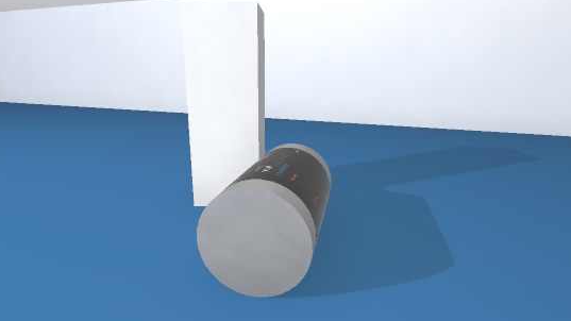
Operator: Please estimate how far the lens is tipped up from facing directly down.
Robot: 76 deg.
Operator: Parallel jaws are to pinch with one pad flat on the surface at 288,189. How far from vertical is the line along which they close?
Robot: 31 deg.
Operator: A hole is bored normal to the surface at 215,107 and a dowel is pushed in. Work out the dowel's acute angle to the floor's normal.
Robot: 90 deg.
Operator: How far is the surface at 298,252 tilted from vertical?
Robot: 0 deg.
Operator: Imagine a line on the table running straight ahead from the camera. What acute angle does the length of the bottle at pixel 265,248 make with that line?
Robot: 11 deg.
